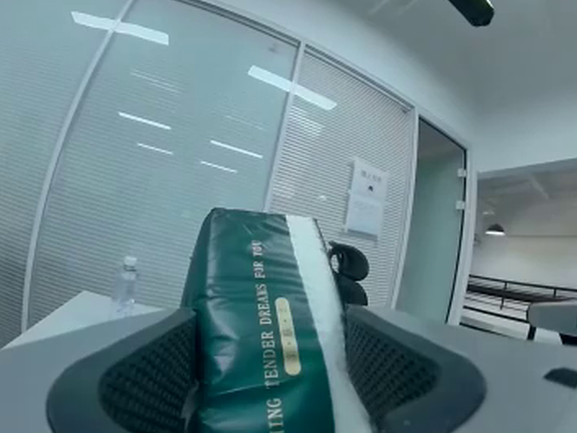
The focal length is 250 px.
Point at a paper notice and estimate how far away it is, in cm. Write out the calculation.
Location: (366, 205)
Edges: (362, 234), (371, 166)
Size in the image = √((371 − 362)² + (234 − 166)²) = 69 px
True size ≈ 46.1 cm
Depth = focal length × true size ÷ size in the image = 250 × 46.1 ÷ 69 = 167.0 cm
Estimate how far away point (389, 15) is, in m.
1.831
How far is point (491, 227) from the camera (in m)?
3.314
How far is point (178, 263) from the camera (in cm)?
114.4
